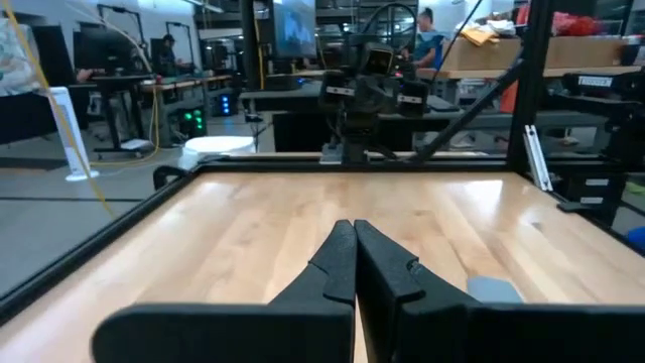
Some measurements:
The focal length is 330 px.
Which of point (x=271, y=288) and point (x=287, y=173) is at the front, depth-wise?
Point (x=271, y=288)
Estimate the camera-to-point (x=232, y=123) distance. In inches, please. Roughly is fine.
About 213 inches
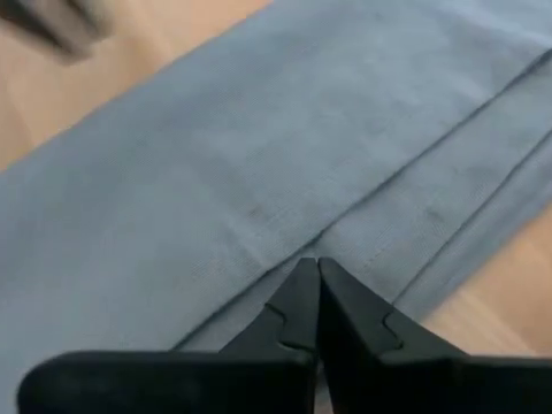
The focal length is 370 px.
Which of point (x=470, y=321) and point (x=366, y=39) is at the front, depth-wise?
Point (x=470, y=321)
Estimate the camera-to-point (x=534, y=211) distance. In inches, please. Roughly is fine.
About 4 inches
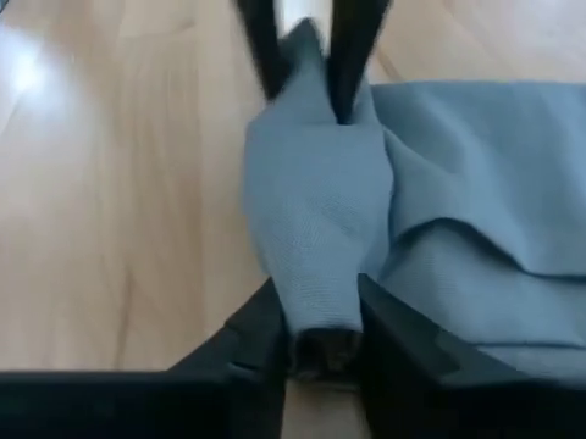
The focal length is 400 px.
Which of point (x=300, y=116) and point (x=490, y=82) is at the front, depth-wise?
Point (x=300, y=116)
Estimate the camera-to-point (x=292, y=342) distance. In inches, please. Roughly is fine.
About 3 inches
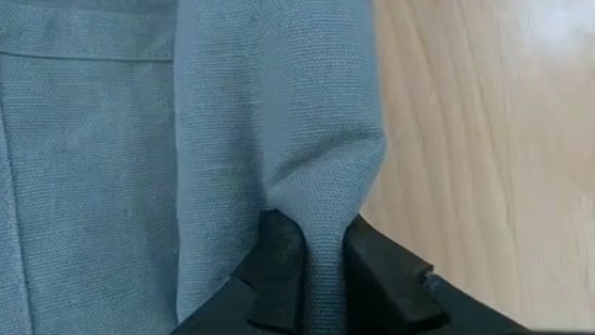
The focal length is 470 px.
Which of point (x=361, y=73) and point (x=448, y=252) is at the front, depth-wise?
Point (x=361, y=73)
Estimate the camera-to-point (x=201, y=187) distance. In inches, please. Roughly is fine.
About 4 inches
